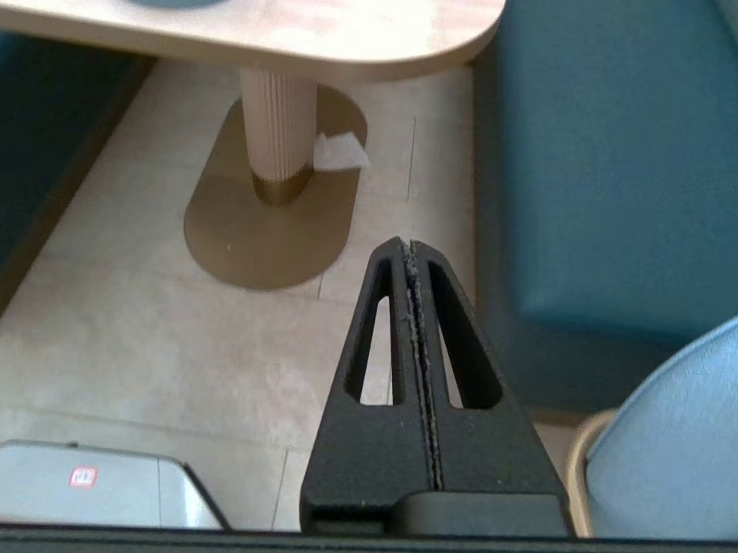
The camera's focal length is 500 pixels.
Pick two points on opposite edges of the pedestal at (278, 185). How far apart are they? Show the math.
True span ≈ 40.7 cm
Edges: (209, 157), (351, 215)
Span in the image = √((351 − 209)² + (215 − 157)²) = 153 px
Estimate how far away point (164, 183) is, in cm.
121.8
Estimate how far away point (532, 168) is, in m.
0.724
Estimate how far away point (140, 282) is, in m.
1.065
